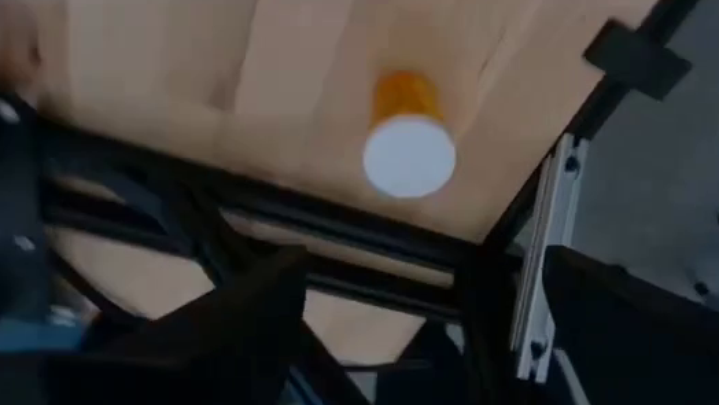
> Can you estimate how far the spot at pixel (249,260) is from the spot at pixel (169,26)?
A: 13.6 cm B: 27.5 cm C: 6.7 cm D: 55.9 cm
A
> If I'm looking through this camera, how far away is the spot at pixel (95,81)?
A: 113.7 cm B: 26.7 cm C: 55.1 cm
B
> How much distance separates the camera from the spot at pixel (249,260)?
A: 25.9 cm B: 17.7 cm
A
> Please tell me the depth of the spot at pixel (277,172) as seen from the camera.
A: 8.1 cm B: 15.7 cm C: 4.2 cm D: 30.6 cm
D
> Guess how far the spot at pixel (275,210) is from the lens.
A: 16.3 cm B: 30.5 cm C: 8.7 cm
B
